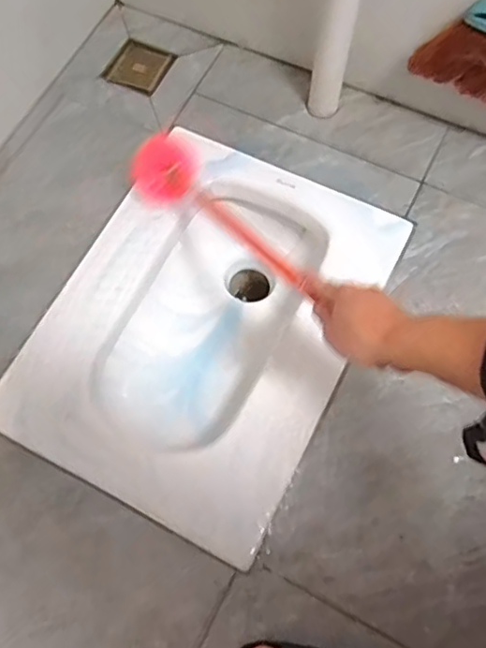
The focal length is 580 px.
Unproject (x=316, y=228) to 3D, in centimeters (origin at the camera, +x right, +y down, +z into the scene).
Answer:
(11.2, -14.6, 88.2)

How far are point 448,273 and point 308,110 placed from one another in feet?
1.14

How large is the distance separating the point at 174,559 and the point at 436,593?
0.31m

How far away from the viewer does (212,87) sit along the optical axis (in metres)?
1.00

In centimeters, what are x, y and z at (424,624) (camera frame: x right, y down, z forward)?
(20.6, 34.0, 67.4)

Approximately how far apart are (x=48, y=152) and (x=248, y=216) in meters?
0.33

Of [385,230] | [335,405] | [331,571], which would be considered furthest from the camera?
[385,230]

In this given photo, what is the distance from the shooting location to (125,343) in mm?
885

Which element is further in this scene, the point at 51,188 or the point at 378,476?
the point at 51,188

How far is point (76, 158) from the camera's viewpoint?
0.90m

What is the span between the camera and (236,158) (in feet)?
2.97

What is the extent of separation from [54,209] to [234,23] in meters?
0.42

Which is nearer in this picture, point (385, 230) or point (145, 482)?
point (145, 482)

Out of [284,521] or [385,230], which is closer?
[284,521]

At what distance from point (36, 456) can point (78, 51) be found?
26.27 inches

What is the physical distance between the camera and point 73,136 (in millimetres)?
906

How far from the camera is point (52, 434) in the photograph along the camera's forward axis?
755 millimetres

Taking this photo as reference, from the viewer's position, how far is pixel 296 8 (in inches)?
33.89

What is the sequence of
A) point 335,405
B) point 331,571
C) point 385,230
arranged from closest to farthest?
point 331,571 → point 335,405 → point 385,230

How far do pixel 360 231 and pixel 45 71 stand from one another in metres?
0.56

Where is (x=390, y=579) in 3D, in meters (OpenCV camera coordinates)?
(0.171, 0.297, 0.688)

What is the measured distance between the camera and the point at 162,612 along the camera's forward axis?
2.228ft

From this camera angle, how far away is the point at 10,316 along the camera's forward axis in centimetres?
82.9
